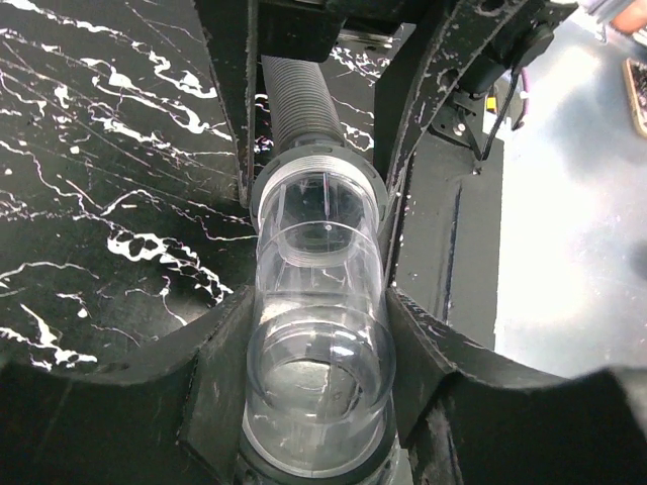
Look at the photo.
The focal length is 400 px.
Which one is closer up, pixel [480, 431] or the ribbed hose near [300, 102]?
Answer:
Pixel [480, 431].
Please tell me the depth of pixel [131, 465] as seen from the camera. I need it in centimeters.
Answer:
6.0 centimeters.
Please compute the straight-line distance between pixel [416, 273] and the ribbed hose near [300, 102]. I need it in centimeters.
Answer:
24.3 centimeters.
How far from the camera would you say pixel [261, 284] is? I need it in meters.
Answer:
0.137 meters.
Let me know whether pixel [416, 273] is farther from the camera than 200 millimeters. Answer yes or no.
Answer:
Yes.
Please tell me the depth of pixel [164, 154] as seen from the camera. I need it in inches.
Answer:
13.6 inches.
